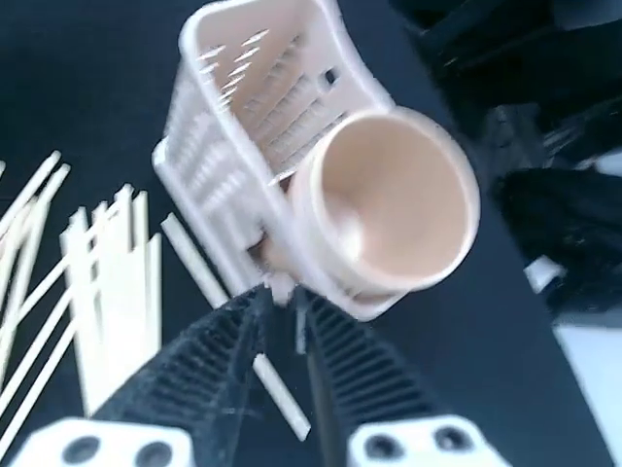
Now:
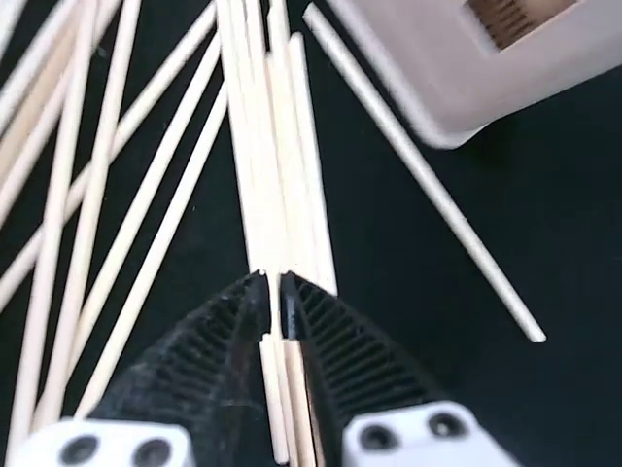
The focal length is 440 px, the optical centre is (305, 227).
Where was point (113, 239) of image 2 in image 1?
[13, 375]
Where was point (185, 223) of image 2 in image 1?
[61, 364]
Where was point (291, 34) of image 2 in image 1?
[150, 237]
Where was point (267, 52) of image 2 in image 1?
[132, 250]
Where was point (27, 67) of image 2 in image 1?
out of view
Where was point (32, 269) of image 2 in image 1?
out of view
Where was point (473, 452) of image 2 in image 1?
on the gripper
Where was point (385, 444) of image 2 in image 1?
on the gripper
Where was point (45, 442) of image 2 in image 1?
on the gripper
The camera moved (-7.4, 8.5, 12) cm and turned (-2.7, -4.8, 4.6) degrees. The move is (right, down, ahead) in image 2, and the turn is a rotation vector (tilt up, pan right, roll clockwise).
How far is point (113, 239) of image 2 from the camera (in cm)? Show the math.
Match in image 1: (13, 375)
Lens distortion: small
Corrected for the turn = (13, 375) rotated by (2.7, 4.8, -4.6) degrees = (78, 366)
Shift in y = 366 - 239 = 127 px
Pixels from centre = 366 - 227 = 139 px
Depth = (focal length * move down - pixels from centre * move ahead) / shift = (440 * 8.5 - 139 * 12) / 127 = (3740 - 1668) / 127 = 2072 / 127 = 16.3 cm
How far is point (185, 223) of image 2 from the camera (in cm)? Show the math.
Match in image 1: (61, 364)
Lens distortion: small
Corrected for the turn = (61, 364) rotated by (2.7, 4.8, -4.6) degrees = (120, 353)
Shift in y = 353 - 223 = 130 px
Pixels from centre = 353 - 227 = 126 px
Depth = (focal length * move down - pixels from centre * move ahead) / shift = (440 * 8.5 - 126 * 12) / 130 = (3740 - 1512) / 130 = 2228 / 130 = 17.1 cm
